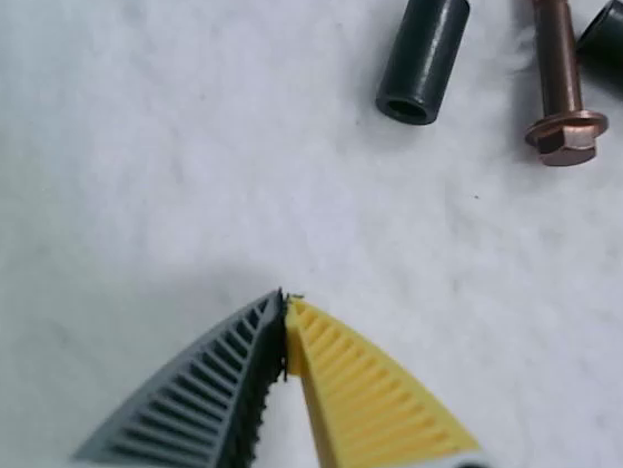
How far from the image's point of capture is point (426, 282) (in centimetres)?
14.1

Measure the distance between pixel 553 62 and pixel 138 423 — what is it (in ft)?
0.445

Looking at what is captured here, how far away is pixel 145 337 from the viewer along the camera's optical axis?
0.470 ft

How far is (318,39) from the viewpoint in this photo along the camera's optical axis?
152 millimetres

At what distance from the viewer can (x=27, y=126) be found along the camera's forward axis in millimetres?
153

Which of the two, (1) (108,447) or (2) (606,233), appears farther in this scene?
(2) (606,233)

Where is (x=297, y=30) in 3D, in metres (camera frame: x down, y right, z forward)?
(-0.062, -0.004, 0.152)

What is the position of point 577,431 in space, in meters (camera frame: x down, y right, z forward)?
(0.053, 0.071, 0.134)

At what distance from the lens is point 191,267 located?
0.145 m

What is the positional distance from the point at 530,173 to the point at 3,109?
15.8 cm

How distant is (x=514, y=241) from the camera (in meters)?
0.141

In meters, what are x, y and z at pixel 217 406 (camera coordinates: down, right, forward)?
(0.032, -0.017, 0.094)

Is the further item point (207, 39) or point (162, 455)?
point (207, 39)

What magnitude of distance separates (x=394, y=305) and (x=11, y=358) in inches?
4.30

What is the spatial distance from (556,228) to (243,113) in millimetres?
97

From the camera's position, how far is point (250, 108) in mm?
150

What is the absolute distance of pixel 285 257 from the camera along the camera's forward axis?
0.473 ft

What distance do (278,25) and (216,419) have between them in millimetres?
115

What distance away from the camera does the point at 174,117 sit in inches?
5.95

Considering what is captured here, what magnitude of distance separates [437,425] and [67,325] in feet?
0.353

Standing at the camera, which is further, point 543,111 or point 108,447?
point 543,111
